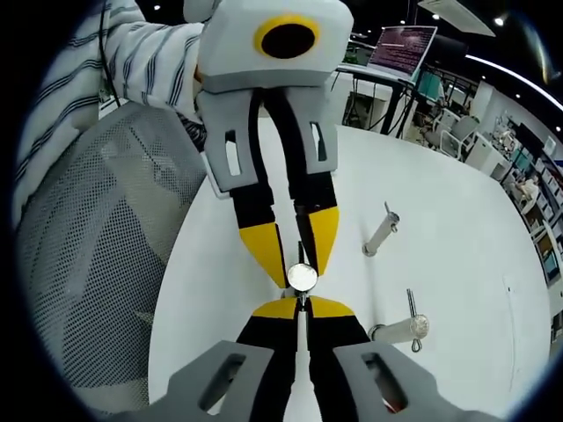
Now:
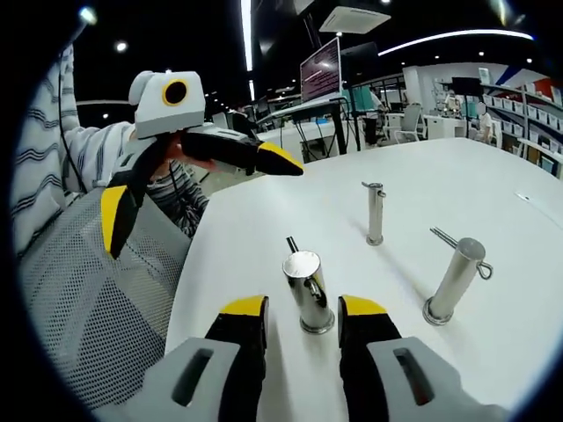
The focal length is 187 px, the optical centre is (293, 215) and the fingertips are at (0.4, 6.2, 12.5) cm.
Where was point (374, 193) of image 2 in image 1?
[388, 224]
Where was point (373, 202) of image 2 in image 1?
[384, 229]
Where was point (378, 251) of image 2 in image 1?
[367, 261]
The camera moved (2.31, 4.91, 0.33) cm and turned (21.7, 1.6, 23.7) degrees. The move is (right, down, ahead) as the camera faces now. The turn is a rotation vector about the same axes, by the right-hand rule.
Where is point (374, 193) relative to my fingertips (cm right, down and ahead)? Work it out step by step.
Same point in image 1: (388, 224)
Lens distortion: small
Without the rotation = (388, 224) rotated by (-21.7, -1.6, -23.7) degrees = (397, 255)
Disparity in y = 255 − 193 = 62 px
Pixels from centre = 255 − 215 = 40 px
Depth = (focal length × move down − pixels from centre × move ahead) / disparity = (187 × 4.91 − 40 × 0.33) / 62 = (918.17 − 13.2) / 62 = 904.97 / 62 = 14.6 cm
Right of the camera ≈ 6.8 cm
Down from the camera ≈ -1.8 cm
From the fingertips = (right, down, depth) − fingertips = (6.8, -1.8, 14.6) − (0.4, 6.2, 12.5) = (6.4, -8.0, 2.1) cm
Between the fingers? no
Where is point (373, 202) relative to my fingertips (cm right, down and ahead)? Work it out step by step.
Same point in image 1: (384, 229)
Lens distortion: small
Without the rotation = (384, 229) rotated by (-21.7, -1.6, -23.7) degrees = (396, 262)
Disparity in y = 262 − 202 = 60 px
Pixels from centre = 262 − 215 = 47 px
Depth = (focal length × move down − pixels from centre × move ahead) / disparity = (187 × 4.91 − 47 × 0.33) / 60 = (918.17 − 15.51) / 60 = 902.66 / 60 = 15.0 cm
Right of the camera ≈ 6.8 cm
Down from the camera ≈ -1.1 cm
From the fingertips = (right, down, depth) − fingertips = (6.8, -1.1, 15.0) − (0.4, 6.2, 12.5) = (6.4, -7.3, 2.5) cm
Between the fingers? no
